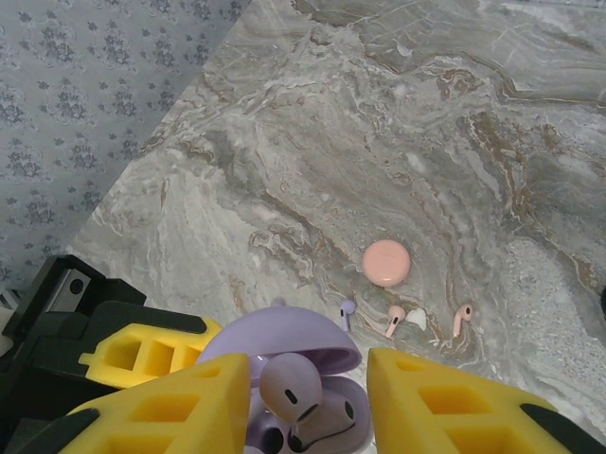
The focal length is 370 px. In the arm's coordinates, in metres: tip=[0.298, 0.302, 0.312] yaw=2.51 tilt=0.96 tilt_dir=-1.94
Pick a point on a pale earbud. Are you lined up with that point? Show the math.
Pale earbud: pixel (289, 382)
Where the gripper would land, going straight down: (313, 368)
Error right in the picture ≈ -0.005 m
Error up in the picture ≈ -0.003 m
Picture right, in the arm's axes = (cos(yaw), sin(yaw)) = (cos(2.51), sin(2.51)) = (-0.807, 0.590)
Picture up, in the arm's axes = (-sin(yaw), cos(yaw)) = (-0.590, -0.807)
Move = error right * picture right + error up * picture up = -0.005 * (-0.807, 0.590) + (-0.003) * (-0.590, -0.807) = (0.006, -0.001) m
Goal = tip + move = (0.298, 0.302) + (0.006, -0.001) = (0.304, 0.301) m
Distance to move = sqrt(0.006^2 + (-0.001)^2) = 0.006 m
Lined up (within 0.02 m)? 0.006 < 0.02, so yes
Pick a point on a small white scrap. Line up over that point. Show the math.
Small white scrap: pixel (418, 317)
Where the gripper would land, going straight down: (313, 368)
Error right in the picture ≈ 0.008 m
Error up in the picture ≈ 0.074 m
Picture right, in the arm's axes = (cos(yaw), sin(yaw)) = (cos(2.51), sin(2.51)) = (-0.807, 0.590)
Picture up, in the arm's axes = (-sin(yaw), cos(yaw)) = (-0.590, -0.807)
Move = error right * picture right + error up * picture up = 0.008 * (-0.807, 0.590) + 0.074 * (-0.590, -0.807) = (-0.050, -0.055) m
Goal = tip + move = (0.298, 0.302) + (-0.050, -0.055) = (0.248, 0.247) m
Distance to move = sqrt((-0.050)^2 + (-0.055)^2) = 0.074 m
Already lined up (within 0.02 m)? 0.074 >= 0.02, so no
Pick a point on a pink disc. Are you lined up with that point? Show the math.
Pink disc: pixel (385, 262)
Where the gripper would land, going straight down: (313, 368)
Error right in the picture ≈ -0.014 m (measured parallel to the ground, though from here the point appears right of the landing spot)
Error up in the picture ≈ 0.129 m
Picture right, in the arm's axes = (cos(yaw), sin(yaw)) = (cos(2.51), sin(2.51)) = (-0.807, 0.590)
Picture up, in the arm's axes = (-sin(yaw), cos(yaw)) = (-0.590, -0.807)
Move = error right * picture right + error up * picture up = -0.014 * (-0.807, 0.590) + 0.129 * (-0.590, -0.807) = (-0.065, -0.112) m
Goal = tip + move = (0.298, 0.302) + (-0.065, -0.112) = (0.233, 0.190) m
Distance to move = sqrt((-0.065)^2 + (-0.112)^2) = 0.129 m
Lined up (within 0.02 m)? 0.129 >= 0.02, so no
